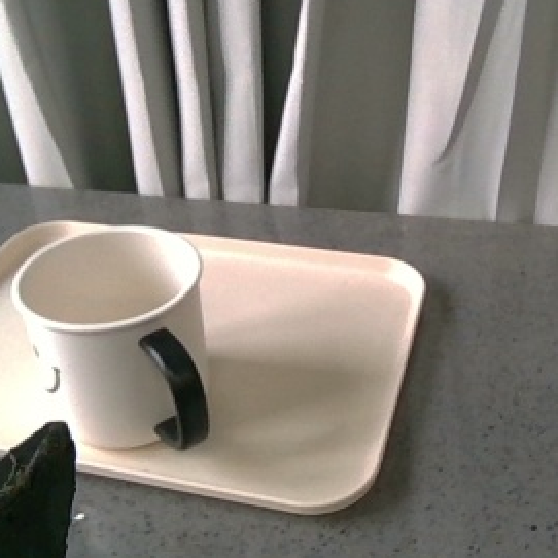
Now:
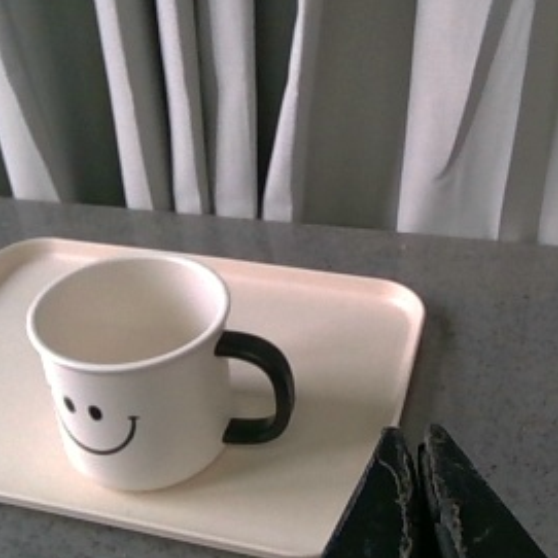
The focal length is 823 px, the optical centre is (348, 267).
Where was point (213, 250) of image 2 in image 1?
[221, 231]
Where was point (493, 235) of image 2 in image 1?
[491, 217]
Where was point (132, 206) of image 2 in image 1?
[143, 192]
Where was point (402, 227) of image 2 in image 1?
[403, 209]
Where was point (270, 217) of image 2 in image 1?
[276, 201]
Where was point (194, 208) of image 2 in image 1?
[203, 194]
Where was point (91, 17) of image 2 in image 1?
[104, 10]
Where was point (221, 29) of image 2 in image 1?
[229, 20]
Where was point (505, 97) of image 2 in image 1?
[501, 82]
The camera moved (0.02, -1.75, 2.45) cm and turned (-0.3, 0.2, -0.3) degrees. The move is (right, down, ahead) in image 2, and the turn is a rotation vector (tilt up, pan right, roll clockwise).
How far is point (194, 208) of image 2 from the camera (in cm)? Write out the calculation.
Match in image 1: (203, 194)
Lens distortion: small
Corrected for the turn = (203, 194) rotated by (0.3, -0.2, 0.3) degrees = (200, 189)
Disparity in y = 189 − 208 = -19 px
Pixels from centre = 189 − 267 = -78 px
Depth = (focal length × move down − pixels from centre × move ahead) / disparity = (823 × (-1.75) − (-78) × 2.45) / (-19) = (-1440.25 − (-191.1)) / (-19) = -1249.15 / (-19) = 65.7 cm
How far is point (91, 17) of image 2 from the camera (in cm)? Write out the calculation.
Match in image 1: (104, 10)
Lens distortion: small
Corrected for the turn = (104, 10) rotated by (0.3, -0.2, 0.3) degrees = (102, 4)
Disparity in y = 4 − 17 = -13 px
Pixels from centre = 4 − 267 = -263 px
Depth = (focal length × move down − pixels from centre × move ahead) / disparity = (823 × (-1.75) − (-263) × 2.45) / (-13) = (-1440.25 − (-644.35)) / (-13) = -795.9 / (-13) = 61.2 cm
